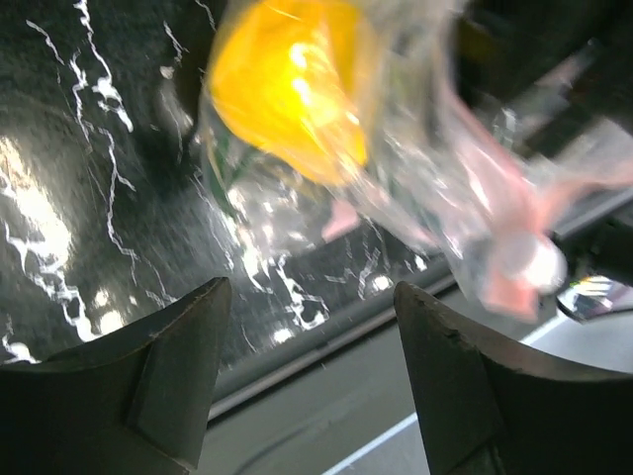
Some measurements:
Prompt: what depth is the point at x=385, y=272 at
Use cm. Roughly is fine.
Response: 32 centimetres or so.

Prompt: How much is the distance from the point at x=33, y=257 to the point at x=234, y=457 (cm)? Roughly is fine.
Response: 21 centimetres

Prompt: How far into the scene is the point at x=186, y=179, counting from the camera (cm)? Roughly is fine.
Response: Somewhere near 22 centimetres.

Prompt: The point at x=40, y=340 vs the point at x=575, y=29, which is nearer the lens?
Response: The point at x=575, y=29.

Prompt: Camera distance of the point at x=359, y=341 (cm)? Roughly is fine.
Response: Depth: 33 centimetres.

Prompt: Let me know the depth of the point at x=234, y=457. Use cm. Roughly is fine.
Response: Roughly 31 centimetres from the viewpoint.

